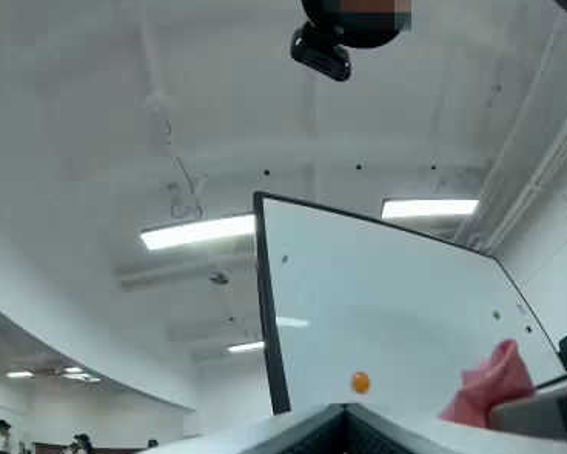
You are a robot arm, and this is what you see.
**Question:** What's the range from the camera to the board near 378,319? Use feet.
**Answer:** About 1.3 ft

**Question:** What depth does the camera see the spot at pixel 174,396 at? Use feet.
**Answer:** About 12.0 ft

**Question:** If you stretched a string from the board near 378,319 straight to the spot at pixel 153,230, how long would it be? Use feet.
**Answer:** About 6.9 ft

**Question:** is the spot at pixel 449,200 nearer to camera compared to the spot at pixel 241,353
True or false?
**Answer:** True

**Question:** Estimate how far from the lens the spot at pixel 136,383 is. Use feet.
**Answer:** About 9.4 ft

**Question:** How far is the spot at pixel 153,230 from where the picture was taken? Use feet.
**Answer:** About 6.6 ft

